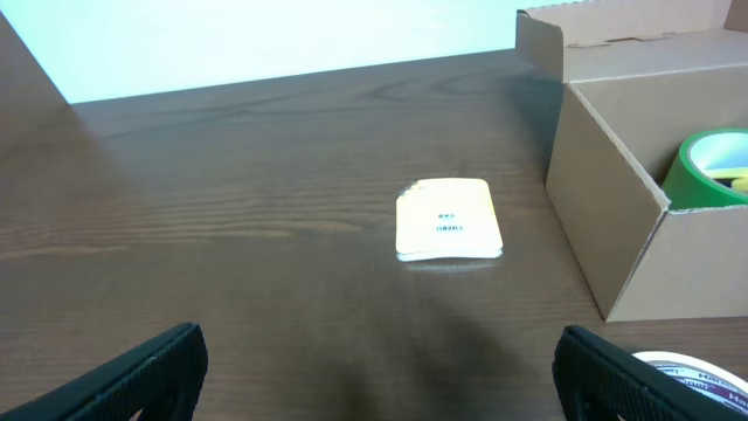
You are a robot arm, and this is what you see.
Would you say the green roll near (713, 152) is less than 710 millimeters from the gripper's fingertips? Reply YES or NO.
YES
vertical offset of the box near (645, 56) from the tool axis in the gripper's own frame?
2 inches up
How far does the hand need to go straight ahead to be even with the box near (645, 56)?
About 10 inches
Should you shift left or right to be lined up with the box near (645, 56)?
Right
